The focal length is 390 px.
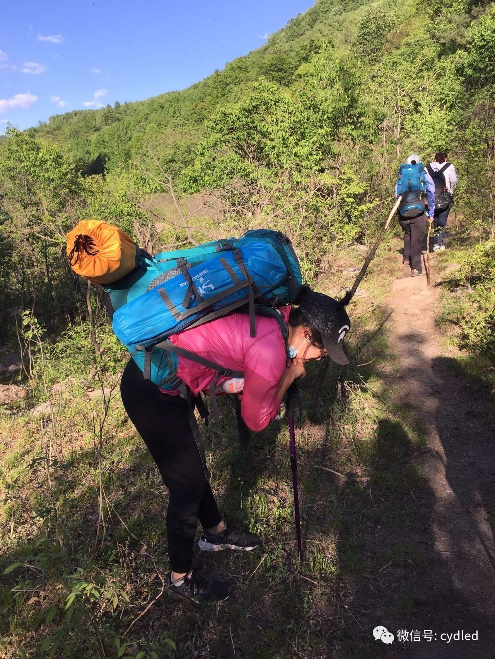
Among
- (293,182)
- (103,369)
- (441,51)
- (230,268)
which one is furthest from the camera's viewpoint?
(441,51)

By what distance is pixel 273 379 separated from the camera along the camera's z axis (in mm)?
1755

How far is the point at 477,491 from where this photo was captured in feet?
9.87

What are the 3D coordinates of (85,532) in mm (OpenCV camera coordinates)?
(-1181, 1486, 2879)

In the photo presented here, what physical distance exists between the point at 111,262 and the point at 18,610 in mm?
2162

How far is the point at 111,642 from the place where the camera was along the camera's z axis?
6.92ft

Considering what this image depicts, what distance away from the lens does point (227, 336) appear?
1.81 m

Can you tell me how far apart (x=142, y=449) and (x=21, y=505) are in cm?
105

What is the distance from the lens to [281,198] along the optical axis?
24.9 feet

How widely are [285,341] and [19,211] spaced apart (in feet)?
62.0

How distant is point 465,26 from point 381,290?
89.7 feet

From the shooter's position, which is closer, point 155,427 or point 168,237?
point 155,427

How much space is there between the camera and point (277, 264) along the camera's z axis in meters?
1.88

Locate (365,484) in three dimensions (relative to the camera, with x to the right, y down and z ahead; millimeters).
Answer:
(951, 1247, 3176)

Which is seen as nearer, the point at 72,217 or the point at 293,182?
the point at 293,182

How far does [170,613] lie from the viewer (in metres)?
2.35

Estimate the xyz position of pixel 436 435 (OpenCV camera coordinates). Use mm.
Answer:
(1748, 977, 3643)

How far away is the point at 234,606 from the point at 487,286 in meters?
4.54

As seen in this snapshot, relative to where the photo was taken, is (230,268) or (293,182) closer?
(230,268)

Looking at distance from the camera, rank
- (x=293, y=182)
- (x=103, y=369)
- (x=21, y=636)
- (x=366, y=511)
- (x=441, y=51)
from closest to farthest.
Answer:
(x=21, y=636)
(x=366, y=511)
(x=103, y=369)
(x=293, y=182)
(x=441, y=51)

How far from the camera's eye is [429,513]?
9.46 feet

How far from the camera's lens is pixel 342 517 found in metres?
2.88

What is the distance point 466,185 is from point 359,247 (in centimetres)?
287
